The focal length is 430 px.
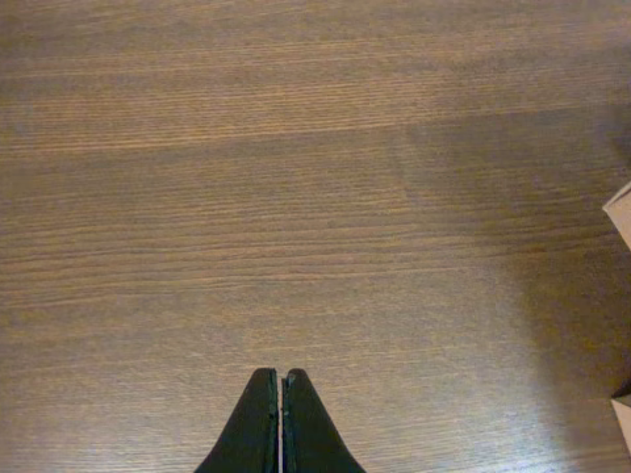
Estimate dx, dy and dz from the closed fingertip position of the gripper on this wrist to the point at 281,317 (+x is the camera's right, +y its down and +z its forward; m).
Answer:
(-0.016, 0.022, 0.200)

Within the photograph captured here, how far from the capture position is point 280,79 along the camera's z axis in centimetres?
30.5

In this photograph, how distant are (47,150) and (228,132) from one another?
0.433 feet

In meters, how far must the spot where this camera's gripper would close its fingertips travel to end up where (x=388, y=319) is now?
0.212

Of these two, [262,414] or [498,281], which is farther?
[498,281]

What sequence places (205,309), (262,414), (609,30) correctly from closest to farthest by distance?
(262,414) < (205,309) < (609,30)

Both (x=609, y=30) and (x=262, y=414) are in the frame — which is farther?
(x=609, y=30)

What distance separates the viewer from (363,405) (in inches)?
11.56

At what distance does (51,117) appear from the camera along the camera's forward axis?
11.67 inches

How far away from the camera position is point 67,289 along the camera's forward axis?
29.0 cm

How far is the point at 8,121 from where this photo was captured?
29.5 cm

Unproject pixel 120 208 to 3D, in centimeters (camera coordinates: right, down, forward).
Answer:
(-13.9, -2.0, 29.5)

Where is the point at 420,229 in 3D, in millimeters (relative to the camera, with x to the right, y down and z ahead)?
(72, -5, 302)

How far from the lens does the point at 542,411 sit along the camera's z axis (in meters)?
0.299

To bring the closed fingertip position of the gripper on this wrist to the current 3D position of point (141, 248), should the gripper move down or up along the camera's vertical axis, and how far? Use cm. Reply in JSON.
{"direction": "up", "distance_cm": 2.5}

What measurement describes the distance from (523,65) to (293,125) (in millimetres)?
169

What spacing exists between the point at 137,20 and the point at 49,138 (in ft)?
0.354

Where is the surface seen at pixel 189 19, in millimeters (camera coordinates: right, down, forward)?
(-92, -159, 305)

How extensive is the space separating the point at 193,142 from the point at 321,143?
91mm

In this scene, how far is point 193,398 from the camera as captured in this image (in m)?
0.289

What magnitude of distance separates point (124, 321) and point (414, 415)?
21.1 cm

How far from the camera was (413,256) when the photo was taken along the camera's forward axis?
301 millimetres

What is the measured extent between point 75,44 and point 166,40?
0.068 metres

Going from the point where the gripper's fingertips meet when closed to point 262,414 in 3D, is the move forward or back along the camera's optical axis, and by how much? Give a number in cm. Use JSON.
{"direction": "back", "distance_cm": 2.4}

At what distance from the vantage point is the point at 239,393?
29.1 cm

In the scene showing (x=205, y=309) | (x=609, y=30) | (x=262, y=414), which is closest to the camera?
(x=262, y=414)
